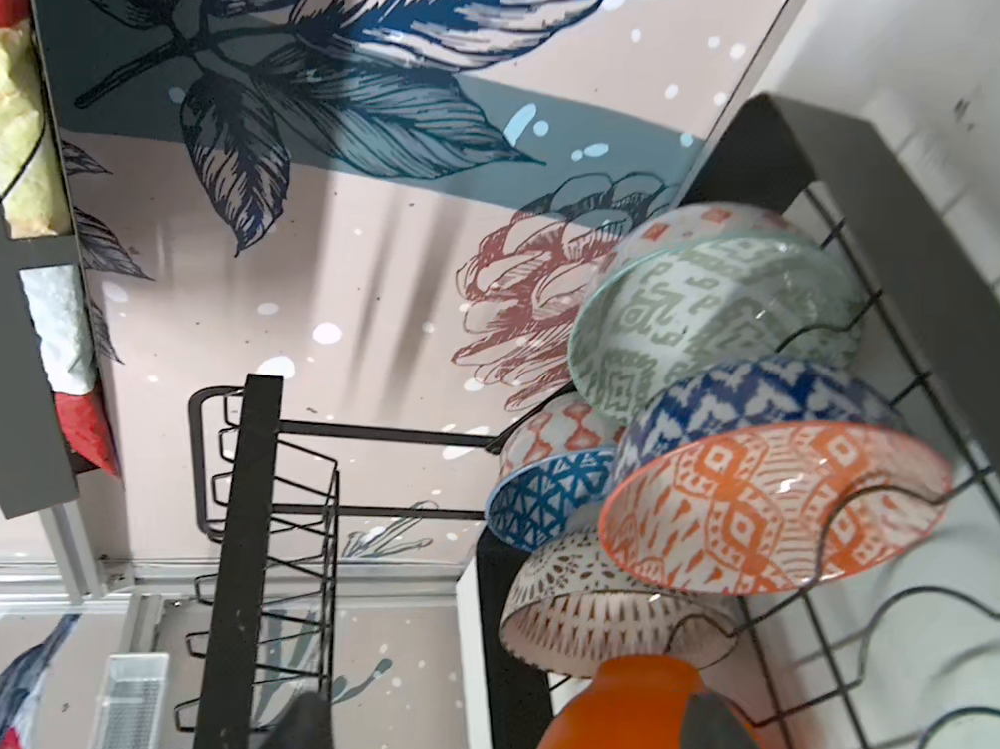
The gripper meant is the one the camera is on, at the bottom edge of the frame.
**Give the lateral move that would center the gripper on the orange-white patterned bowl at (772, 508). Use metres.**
0.116 to the right

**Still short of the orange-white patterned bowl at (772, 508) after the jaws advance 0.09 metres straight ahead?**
Yes.

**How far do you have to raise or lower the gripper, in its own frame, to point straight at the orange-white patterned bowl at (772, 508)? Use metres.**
0.102 down

